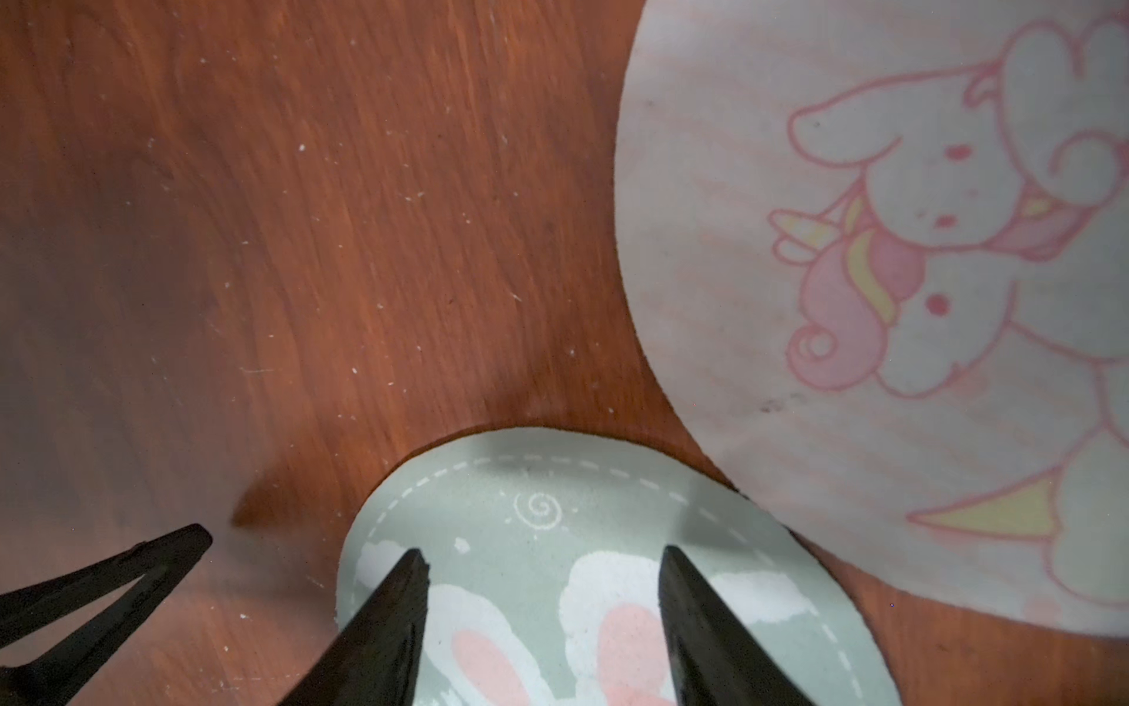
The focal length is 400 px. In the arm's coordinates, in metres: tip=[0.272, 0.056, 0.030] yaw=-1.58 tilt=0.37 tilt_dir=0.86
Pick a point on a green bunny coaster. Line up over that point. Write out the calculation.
Green bunny coaster: pixel (537, 506)
Where the gripper would land: (571, 518)
Gap right in the picture ≈ -0.010 m
Gap up in the picture ≈ 0.001 m
Picture right, in the arm's axes = (cos(yaw), sin(yaw)) = (cos(-1.58), sin(-1.58)) = (-0.009, -1.000)
Picture up, in the arm's axes = (-sin(yaw), cos(yaw)) = (1.000, -0.009)
Move = gap right · picture right + gap up · picture up = -0.010 · (-0.009, -1.000) + 0.001 · (1.000, -0.009) = (0.001, 0.010) m
New position = tip + move = (0.272, 0.056) + (0.001, 0.010) = (0.273, 0.066) m
Length of the move = √(0.001² + 0.010²) = 0.010 m
Lined up already (within 0.02 m)? 0.010 < 0.02, so yes
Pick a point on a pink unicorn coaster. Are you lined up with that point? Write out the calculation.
Pink unicorn coaster: pixel (916, 244)
Where the gripper would land: (571, 518)
Gap right in the picture ≈ 0.069 m
Gap up in the picture ≈ 0.072 m
Picture right, in the arm's axes = (cos(yaw), sin(yaw)) = (cos(-1.58), sin(-1.58)) = (-0.009, -1.000)
Picture up, in the arm's axes = (-sin(yaw), cos(yaw)) = (1.000, -0.009)
Move = gap right · picture right + gap up · picture up = 0.069 · (-0.009, -1.000) + 0.072 · (1.000, -0.009) = (0.071, -0.070) m
New position = tip + move = (0.272, 0.056) + (0.071, -0.070) = (0.343, -0.014) m
Length of the move = √(0.071² + (-0.070)²) = 0.100 m
Lined up (within 0.02 m)? 0.100 ≥ 0.02, so no
